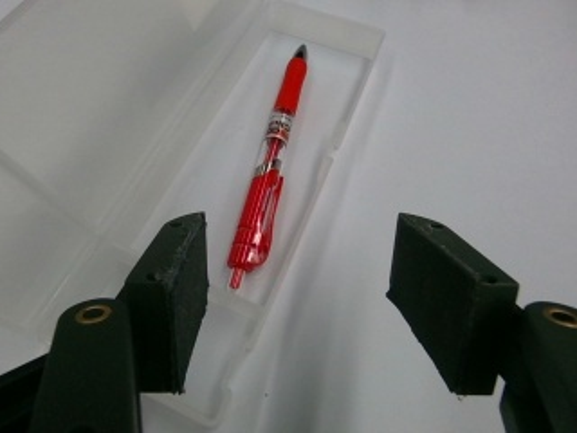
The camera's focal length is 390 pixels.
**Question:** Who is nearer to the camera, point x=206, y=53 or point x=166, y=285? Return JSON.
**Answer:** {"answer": "point x=166, y=285"}

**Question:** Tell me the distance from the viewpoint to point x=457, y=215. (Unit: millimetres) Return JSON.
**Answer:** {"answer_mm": 191}

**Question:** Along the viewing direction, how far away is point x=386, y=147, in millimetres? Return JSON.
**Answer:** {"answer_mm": 207}

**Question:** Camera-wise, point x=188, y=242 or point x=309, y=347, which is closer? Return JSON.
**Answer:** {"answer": "point x=188, y=242"}

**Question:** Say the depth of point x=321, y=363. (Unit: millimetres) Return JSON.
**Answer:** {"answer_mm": 156}

